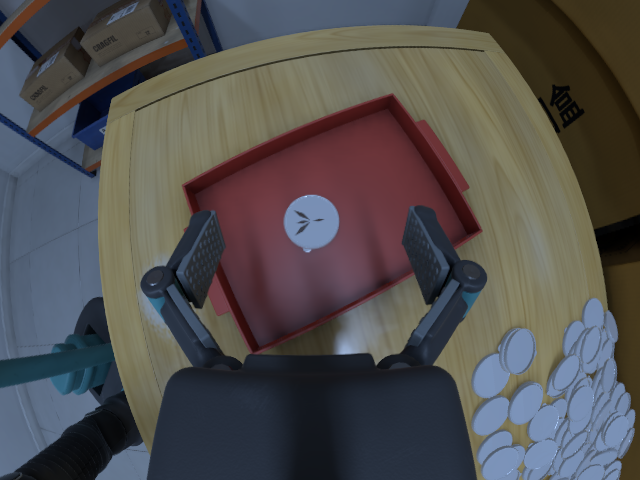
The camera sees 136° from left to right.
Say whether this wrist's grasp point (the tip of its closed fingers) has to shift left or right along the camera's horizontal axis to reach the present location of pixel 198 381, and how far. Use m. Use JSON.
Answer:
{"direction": "left", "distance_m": 0.023}

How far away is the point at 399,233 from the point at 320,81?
215mm

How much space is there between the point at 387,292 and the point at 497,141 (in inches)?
9.99

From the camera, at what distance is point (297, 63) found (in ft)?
1.01

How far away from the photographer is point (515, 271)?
257 mm

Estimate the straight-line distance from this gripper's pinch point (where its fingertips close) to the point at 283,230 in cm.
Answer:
13.0

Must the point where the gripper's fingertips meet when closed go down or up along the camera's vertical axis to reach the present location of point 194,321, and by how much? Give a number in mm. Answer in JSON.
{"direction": "down", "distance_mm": 34}

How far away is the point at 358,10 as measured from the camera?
3.434ft

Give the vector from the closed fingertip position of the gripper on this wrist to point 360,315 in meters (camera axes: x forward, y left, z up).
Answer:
(0.114, -0.043, -0.080)

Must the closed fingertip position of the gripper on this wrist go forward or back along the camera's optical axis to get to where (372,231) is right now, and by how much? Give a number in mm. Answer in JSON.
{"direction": "forward", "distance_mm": 126}

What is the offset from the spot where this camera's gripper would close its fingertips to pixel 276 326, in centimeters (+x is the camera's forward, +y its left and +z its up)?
(10.9, 3.8, -9.0)

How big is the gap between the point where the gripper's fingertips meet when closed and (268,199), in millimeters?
145

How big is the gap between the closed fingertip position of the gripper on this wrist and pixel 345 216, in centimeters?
13.3

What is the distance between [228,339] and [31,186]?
2219 mm

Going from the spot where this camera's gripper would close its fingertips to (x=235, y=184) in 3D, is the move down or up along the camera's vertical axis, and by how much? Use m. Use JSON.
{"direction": "up", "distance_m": 0.051}

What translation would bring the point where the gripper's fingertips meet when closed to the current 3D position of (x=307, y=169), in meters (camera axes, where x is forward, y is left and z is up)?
(0.138, 0.009, 0.066)

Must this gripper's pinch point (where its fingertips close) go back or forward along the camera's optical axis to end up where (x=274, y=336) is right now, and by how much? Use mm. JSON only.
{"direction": "forward", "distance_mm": 107}

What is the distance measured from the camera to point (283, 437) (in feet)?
0.14

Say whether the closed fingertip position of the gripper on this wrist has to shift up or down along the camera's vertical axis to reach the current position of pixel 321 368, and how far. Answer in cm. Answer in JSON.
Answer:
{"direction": "down", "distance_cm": 3.8}

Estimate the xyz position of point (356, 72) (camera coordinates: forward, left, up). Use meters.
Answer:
(0.306, -0.048, 0.221)
